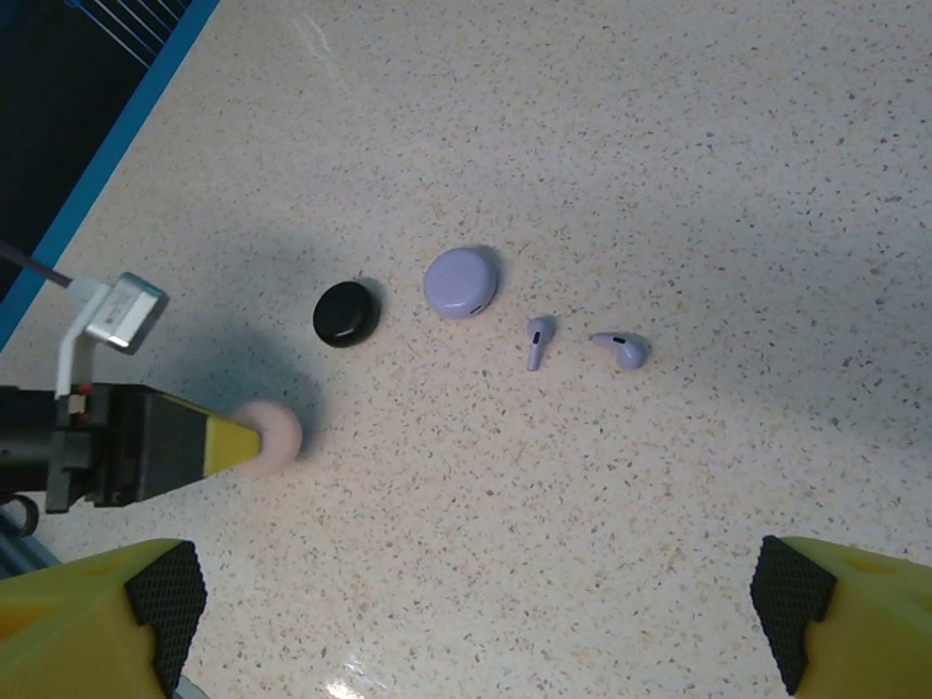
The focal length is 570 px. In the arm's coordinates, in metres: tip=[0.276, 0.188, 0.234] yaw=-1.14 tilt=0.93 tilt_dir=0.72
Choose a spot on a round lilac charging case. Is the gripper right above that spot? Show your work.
Round lilac charging case: at (460, 280)
Going straight down, the gripper lands at: (640, 594)
Gap right in the image ≈ -0.086 m
Gap up in the image ≈ 0.188 m
Image right, in the arm's axes = (cos(yaw), sin(yaw)) = (cos(-1.14), sin(-1.14)) = (0.418, -0.909)
Image up, in the arm's axes = (-sin(yaw), cos(yaw)) = (0.909, 0.418)
Move = gap right × image right + gap up × image up = -0.086 × (0.418, -0.909) + 0.188 × (0.909, 0.418) = (0.135, 0.157) m
Goal = tip + move = (0.276, 0.188) + (0.135, 0.157) = (0.411, 0.345) m
Distance to move = √(0.135² + 0.157²) = 0.207 m
Lined up (within 0.02 m)? 0.207 ≥ 0.02, so no
